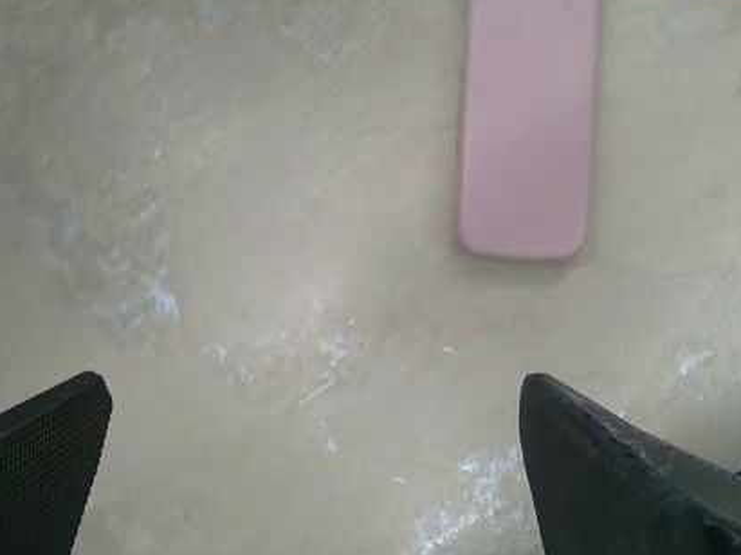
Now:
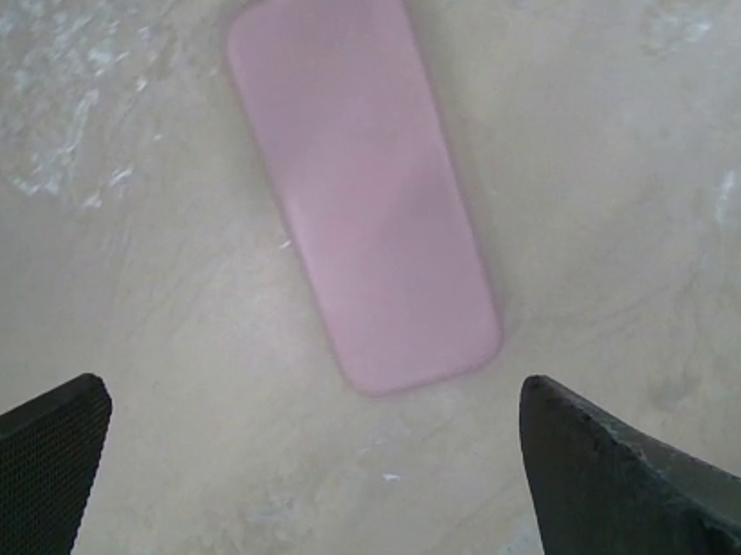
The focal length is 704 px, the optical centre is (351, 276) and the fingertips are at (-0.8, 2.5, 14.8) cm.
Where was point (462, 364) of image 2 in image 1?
[548, 250]
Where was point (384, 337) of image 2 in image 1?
[500, 208]
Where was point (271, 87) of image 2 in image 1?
[492, 8]
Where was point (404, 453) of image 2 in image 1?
[468, 332]
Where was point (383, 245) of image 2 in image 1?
[524, 141]
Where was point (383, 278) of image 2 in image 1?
[515, 164]
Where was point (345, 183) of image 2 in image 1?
[515, 89]
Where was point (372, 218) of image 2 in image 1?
[524, 120]
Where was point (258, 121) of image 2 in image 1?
[474, 26]
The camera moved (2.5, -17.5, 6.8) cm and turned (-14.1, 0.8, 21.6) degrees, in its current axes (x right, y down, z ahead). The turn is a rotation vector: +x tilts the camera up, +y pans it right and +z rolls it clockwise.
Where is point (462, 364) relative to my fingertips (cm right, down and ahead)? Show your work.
In image 1: (548, 250)
Lens distortion: small
Without the rotation = (548, 250) rotated by (14.1, -0.8, -21.6) degrees = (490, 2)
Parallax in y = 2 - 364 = -362 px
Pixels from centre = 2 - 276 = -274 px
Depth = (focal length * move down - pixels from centre * move ahead) / parallax = (704 * (-17.5) - (-274) * 6.8) / (-362) = (-12320 - (-1863.2)) / (-362) = -10456.8 / (-362) = 28.9 cm
Right of the camera = (x - centre x) * depth / focal length = (462 - 351) * 28.9 / 704 = 4.6 cm
Down from the camera = (y - centre y) * depth / focal length = (364 - 276) * 28.9 / 704 = 3.6 cm
From the fingertips = (right, down, depth) - fingertips = (4.6, 3.6, 28.9) - (-0.8, 2.5, 14.8) = (5.4, 1.1, 14.1) cm
If I closed now, would that point be between the fingertips? no
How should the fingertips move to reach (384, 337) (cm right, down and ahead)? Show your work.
In image 1: (500, 208)
Lens distortion: small
Without the rotation = (500, 208) rotated by (14.1, -0.8, -21.6) degrees = (428, -23)
Parallax in y = -23 - 337 = -360 px
Pixels from centre = -23 - 276 = -299 px
Depth = (focal length * move down - pixels from centre * move ahead) / parallax = (704 * (-17.5) - (-299) * 6.8) / (-360) = (-12320 - (-2033.2)) / (-360) = -10286.8 / (-360) = 28.6 cm
Right of the camera = (x - centre x) * depth / focal length = (384 - 351) * 28.6 / 704 = 1.3 cm
Down from the camera = (y - centre y) * depth / focal length = (337 - 276) * 28.6 / 704 = 2.5 cm
From the fingertips = (right, down, depth) - fingertips = (1.3, 2.5, 28.6) - (-0.8, 2.5, 14.8) = (2.1, 0.0, 13.8) cm
If I closed now, would that point be between the fingertips? no
